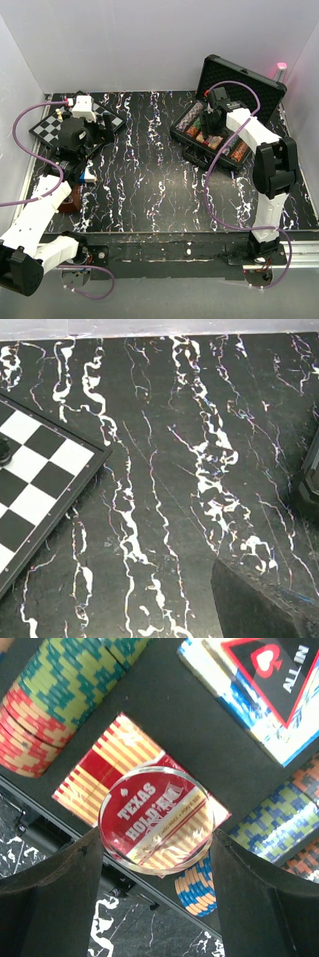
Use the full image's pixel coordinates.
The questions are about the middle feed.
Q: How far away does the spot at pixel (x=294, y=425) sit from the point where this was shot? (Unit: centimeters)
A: roughly 56.1 cm
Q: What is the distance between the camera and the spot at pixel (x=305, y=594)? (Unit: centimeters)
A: roughly 44.3 cm
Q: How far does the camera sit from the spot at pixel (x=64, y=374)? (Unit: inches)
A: roughly 21.2 in
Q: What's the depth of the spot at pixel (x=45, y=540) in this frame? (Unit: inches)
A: roughly 16.5 in
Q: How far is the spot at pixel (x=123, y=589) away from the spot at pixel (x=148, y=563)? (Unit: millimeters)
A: roughly 39 mm
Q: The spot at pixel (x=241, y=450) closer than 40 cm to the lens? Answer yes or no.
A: no
